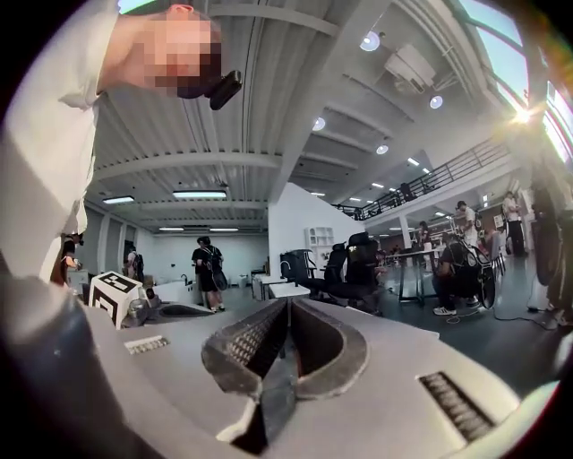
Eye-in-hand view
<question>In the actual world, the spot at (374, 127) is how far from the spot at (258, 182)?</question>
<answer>6010 millimeters</answer>
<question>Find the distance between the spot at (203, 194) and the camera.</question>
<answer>2628 millimeters</answer>
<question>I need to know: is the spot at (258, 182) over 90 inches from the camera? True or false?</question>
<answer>true</answer>
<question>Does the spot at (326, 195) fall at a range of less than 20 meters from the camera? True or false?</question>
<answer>true</answer>
